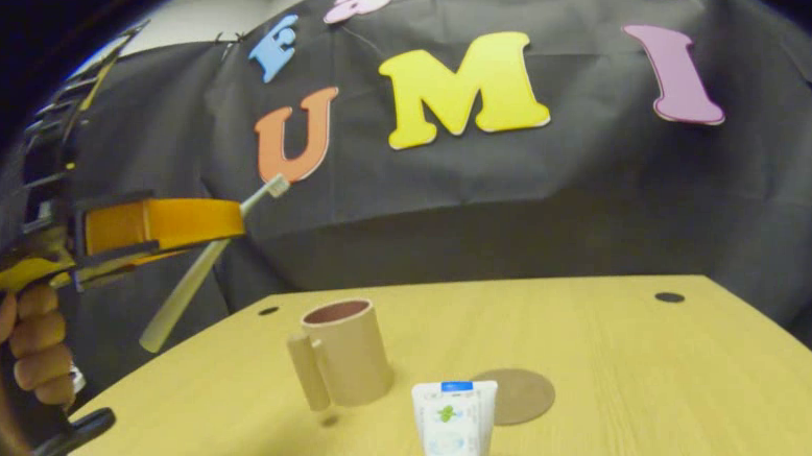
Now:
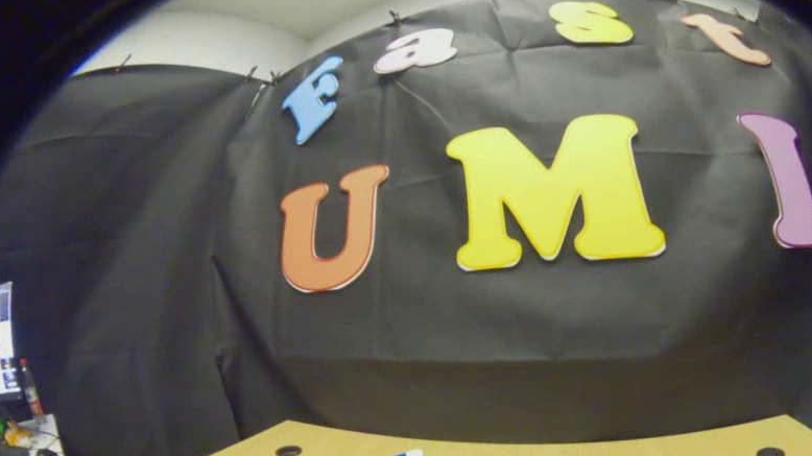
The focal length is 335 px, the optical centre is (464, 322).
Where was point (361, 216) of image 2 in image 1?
[318, 124]
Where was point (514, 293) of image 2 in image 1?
[432, 161]
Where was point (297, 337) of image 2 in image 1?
[275, 222]
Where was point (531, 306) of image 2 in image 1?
[445, 168]
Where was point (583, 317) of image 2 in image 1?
[481, 173]
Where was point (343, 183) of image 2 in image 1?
[303, 103]
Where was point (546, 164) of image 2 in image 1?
[453, 70]
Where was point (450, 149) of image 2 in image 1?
[381, 69]
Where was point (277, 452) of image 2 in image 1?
[259, 313]
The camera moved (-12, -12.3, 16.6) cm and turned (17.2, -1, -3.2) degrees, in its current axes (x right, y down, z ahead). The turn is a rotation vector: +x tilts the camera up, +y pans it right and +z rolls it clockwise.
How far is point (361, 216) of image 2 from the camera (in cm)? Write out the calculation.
Same point in image 1: (318, 124)
Lens distortion: too large to triangulate
Estimated depth ≈ 60.4 cm
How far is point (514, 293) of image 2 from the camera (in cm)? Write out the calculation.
Same point in image 1: (432, 161)
Lens distortion: too large to triangulate
Estimated depth ≈ 50.5 cm
